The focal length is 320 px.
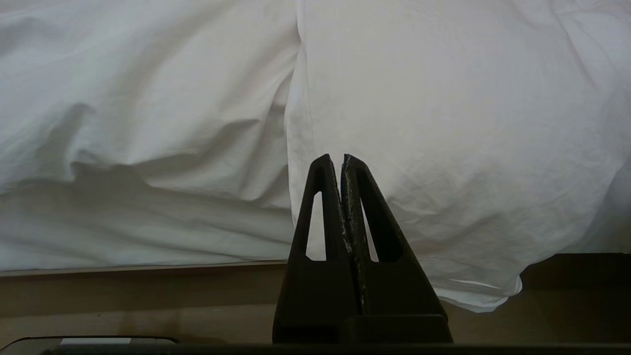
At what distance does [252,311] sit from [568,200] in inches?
41.48

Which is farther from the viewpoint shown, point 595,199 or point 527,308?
point 527,308

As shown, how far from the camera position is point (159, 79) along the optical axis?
26.1 centimetres

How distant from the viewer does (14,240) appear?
0.930ft

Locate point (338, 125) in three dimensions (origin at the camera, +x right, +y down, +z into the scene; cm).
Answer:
(1.6, -4.0, 23.8)

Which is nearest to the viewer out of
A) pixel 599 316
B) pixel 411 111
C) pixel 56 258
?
pixel 411 111

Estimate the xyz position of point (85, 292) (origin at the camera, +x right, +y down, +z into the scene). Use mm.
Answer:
(-761, 370, 1029)

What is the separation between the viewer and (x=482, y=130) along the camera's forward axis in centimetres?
24.8

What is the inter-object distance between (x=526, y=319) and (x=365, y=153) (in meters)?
1.118

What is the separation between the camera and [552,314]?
3.360 ft

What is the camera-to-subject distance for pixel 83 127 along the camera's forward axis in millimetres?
247

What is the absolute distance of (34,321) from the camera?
0.945 metres

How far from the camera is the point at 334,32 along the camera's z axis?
0.834 feet

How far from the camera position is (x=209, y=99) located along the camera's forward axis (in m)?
0.263

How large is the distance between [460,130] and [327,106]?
104mm

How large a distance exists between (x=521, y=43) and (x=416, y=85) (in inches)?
4.12

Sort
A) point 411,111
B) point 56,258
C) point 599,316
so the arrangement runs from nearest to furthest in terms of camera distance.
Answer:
1. point 411,111
2. point 56,258
3. point 599,316

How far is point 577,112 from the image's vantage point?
0.264m

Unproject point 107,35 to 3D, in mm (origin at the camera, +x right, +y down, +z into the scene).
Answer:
(-172, -118, 257)

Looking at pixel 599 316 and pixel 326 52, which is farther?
pixel 599 316

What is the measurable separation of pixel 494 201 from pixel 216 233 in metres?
0.287

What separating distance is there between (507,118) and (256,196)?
0.236 metres
